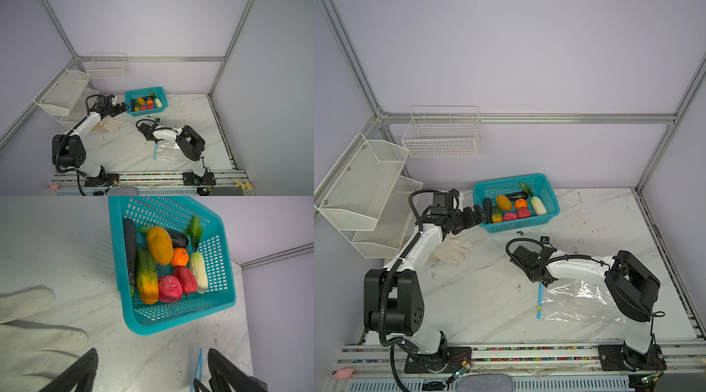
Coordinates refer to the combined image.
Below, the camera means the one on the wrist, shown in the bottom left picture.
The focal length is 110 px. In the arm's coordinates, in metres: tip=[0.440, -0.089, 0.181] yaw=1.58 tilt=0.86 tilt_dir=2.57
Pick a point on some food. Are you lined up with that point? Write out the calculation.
Food: pixel (159, 245)
Going straight down, the gripper lands at: (110, 335)
Offset right in the picture ≈ 0.077 m
Offset up in the picture ≈ 0.182 m
Picture right, in the arm's axes = (cos(yaw), sin(yaw)) = (cos(1.58), sin(1.58)) = (-0.009, 1.000)
Picture up, in the arm's axes = (-sin(yaw), cos(yaw)) = (-1.000, -0.009)
Move = offset right · picture right + offset up · picture up = 0.077 · (-0.009, 1.000) + 0.182 · (-1.000, -0.009) = (-0.183, 0.075) m
New position = tip + move = (0.440, -0.089) + (-0.183, 0.075) = (0.257, -0.014) m
Length of the move = √((-0.183)² + 0.075²) = 0.198 m
Lined up (within 0.02 m)? 0.198 ≥ 0.02, so no
